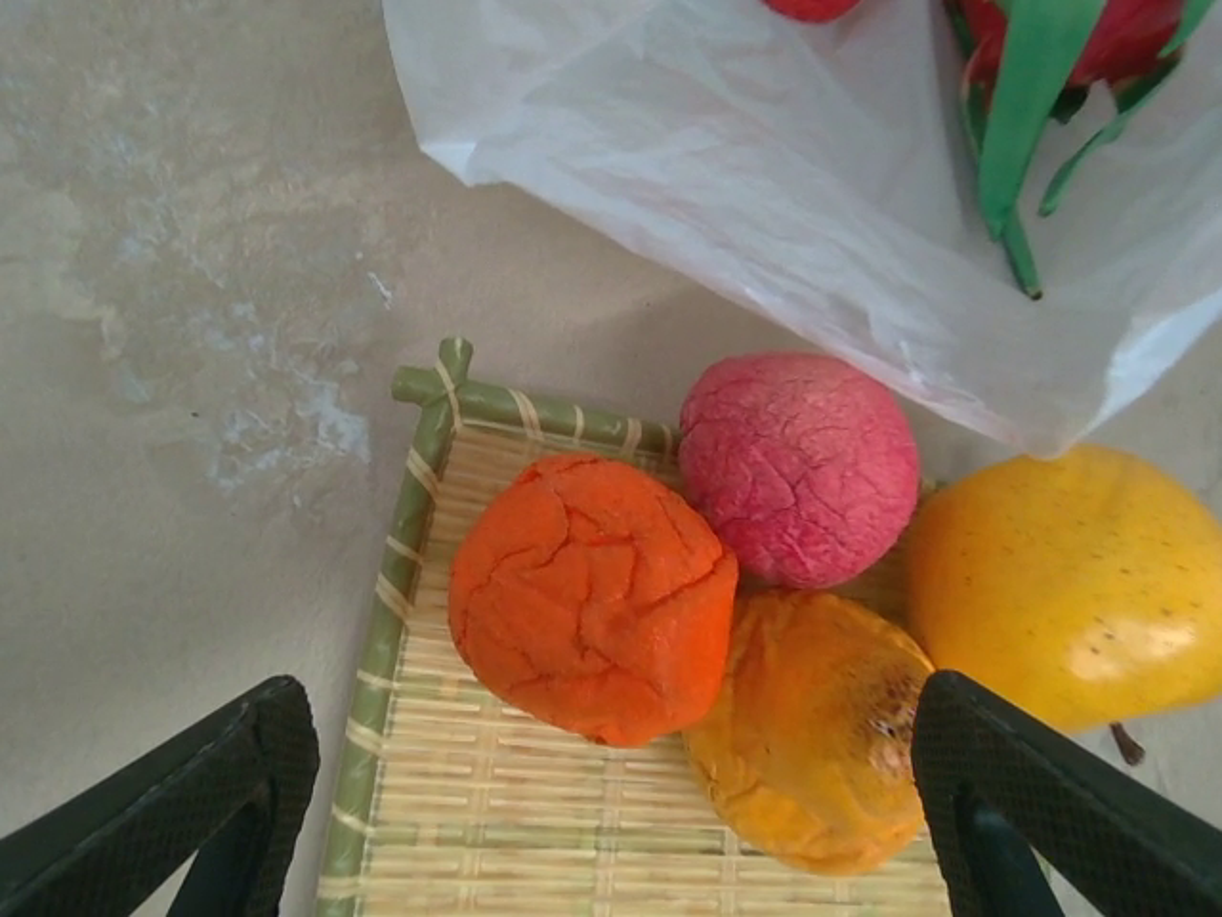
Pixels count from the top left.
1. Given a maximum jaw aperture of 3 centimeters, is the orange fruit at (594, 619) too wide to be grasped between the jaws? (yes/no)
Yes
2. What horizontal direction, left or right, takes the orange fruit at (594, 619) to the dragon fruit at (1108, 39) in this picture?
Right
3. Benchmarked against the orange fruit at (594, 619), is the dragon fruit at (1108, 39) farther or closer from the viewer's standpoint?
Farther
4. In the camera image, is the dragon fruit at (1108, 39) up or down from the orange fruit at (594, 619)?
Up
